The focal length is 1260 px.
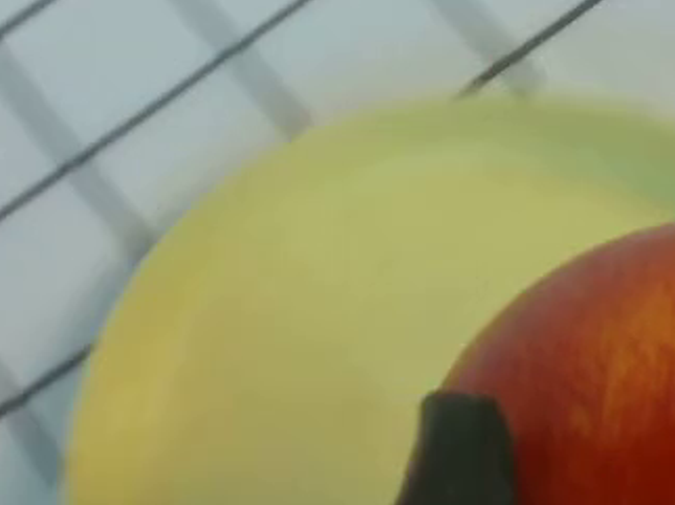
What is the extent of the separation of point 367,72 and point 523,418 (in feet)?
0.62

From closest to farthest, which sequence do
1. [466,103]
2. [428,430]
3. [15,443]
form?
[428,430] → [466,103] → [15,443]

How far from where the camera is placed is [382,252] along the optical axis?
11.09 inches

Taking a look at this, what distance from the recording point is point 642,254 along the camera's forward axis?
0.12m

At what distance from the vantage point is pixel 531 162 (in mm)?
274

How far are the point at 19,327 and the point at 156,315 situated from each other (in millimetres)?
42

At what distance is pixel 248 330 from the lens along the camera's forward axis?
285 mm

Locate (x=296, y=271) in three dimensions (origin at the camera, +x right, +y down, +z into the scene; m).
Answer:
(-0.009, 0.004, 0.284)

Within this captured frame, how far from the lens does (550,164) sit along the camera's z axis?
27.3cm

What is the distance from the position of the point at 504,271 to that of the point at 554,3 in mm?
63

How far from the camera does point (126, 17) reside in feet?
1.01

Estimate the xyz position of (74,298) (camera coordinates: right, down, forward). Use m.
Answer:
(-0.062, 0.011, 0.301)

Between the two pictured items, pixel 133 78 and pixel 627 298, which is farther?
pixel 133 78

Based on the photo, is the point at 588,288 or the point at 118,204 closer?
the point at 588,288

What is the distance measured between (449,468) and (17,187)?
22.8cm

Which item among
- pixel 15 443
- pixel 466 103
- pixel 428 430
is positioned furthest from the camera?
pixel 15 443

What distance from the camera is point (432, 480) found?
0.10m

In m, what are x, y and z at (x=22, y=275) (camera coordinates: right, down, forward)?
(-0.075, 0.005, 0.305)

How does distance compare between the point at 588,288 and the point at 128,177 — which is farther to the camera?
the point at 128,177

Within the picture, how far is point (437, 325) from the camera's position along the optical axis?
277 mm

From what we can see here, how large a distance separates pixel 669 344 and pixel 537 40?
0.600ft

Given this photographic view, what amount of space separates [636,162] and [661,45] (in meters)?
0.03

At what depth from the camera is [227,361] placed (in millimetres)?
285
